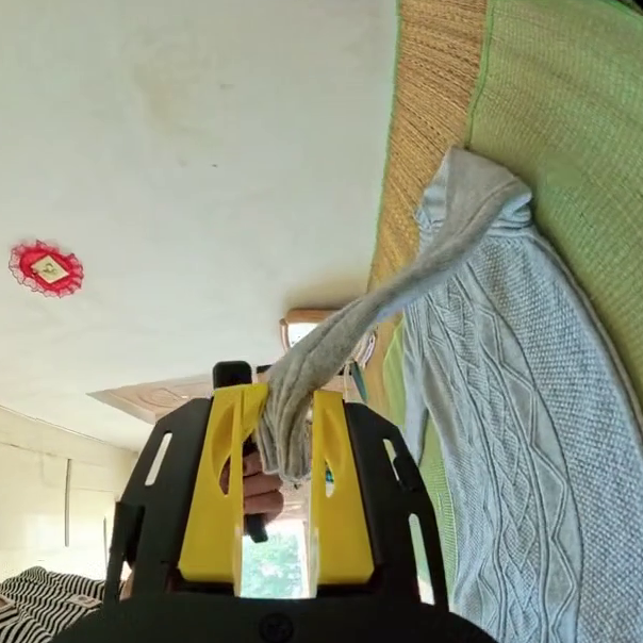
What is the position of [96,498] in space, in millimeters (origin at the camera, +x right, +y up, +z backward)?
(-2650, -1948, -2400)

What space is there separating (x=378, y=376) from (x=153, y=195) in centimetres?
91.9

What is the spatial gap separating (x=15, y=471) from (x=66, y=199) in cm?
282.7

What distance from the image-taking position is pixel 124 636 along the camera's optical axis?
0.023 metres

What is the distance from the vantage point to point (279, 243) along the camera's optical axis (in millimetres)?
855

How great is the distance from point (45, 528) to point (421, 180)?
3775 millimetres

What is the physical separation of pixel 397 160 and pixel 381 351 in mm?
610

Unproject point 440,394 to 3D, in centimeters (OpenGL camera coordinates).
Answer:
(24.0, -13.4, -56.3)

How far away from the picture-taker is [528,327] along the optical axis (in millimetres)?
316

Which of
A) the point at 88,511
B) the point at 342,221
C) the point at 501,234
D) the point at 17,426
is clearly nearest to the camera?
the point at 501,234

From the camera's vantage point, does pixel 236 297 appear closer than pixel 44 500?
Yes

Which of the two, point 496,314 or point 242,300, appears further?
point 242,300

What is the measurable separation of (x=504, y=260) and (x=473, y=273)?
6.7 cm

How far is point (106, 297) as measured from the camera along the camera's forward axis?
887 mm

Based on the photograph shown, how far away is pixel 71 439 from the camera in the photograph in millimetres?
2306

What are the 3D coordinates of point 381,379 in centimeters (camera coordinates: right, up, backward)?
(22.1, -20.3, -106.9)

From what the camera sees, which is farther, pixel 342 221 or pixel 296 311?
pixel 296 311

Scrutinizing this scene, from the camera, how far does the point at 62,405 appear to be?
1.648m

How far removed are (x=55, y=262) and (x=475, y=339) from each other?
108.2cm

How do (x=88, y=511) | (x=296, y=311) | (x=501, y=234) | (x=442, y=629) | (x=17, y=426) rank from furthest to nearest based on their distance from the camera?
1. (x=88, y=511)
2. (x=17, y=426)
3. (x=296, y=311)
4. (x=501, y=234)
5. (x=442, y=629)

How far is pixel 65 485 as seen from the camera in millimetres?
2050

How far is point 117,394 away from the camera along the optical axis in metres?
1.697

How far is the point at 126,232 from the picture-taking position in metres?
0.699
